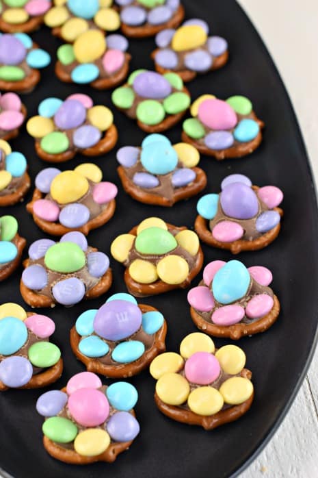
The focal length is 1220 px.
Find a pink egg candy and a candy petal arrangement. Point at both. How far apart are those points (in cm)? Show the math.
Pink egg candy: pixel (89, 407), depth ~ 46.6 cm
Candy petal arrangement: pixel (88, 420), depth ~ 46.6 cm
Difference across the image ~ 0.5 cm
Depth difference = 46.6 - 46.6 = 0.0 cm
Distance = sqrt(difference across the image**2 + depth difference**2) = sqrt(0.5**2 + 0.0**2) = 0.5 cm
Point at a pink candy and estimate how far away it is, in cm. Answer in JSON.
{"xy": [217, 114], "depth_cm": 55.8}
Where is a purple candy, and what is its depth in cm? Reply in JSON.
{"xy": [117, 320], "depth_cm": 48.6}
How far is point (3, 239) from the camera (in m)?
0.526
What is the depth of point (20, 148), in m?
0.572
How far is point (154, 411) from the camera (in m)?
0.485
